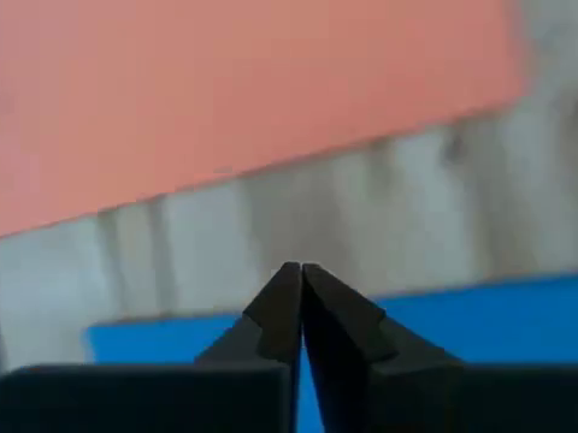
Input: What's the distance to point <378, 88> from the camera position? Roughly is fine.
Output: 7 inches
Input: Distance to point <231, 159> exceeds distance to point <253, 340> by how much? Roughly is fine.
Output: 5 inches
Input: Relative to point <529, 160>, how far back does point <62, 286> sit? Roughly is fine.
Output: 3 inches
Input: Point <89, 150> and point <272, 331>: which of them is farther from the lens?
Output: Point <89, 150>
Input: Find the real distance, not the image one, between point <378, 88> and point <62, 286>. Roughly is fine.
Output: 8 inches
